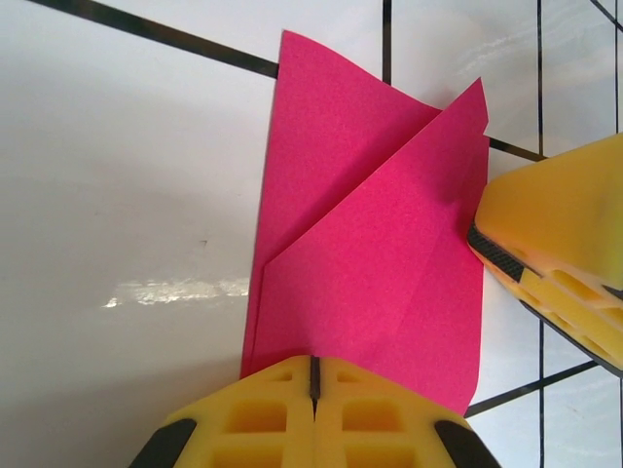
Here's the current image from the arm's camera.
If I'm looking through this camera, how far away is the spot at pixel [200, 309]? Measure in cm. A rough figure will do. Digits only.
8
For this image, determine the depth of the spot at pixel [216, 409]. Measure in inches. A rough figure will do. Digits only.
3
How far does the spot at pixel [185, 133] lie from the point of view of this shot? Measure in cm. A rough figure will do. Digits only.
8
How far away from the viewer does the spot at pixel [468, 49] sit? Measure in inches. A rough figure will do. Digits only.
6
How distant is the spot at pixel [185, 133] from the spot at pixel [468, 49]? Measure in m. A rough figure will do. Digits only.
0.12
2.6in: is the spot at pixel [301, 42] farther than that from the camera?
Yes
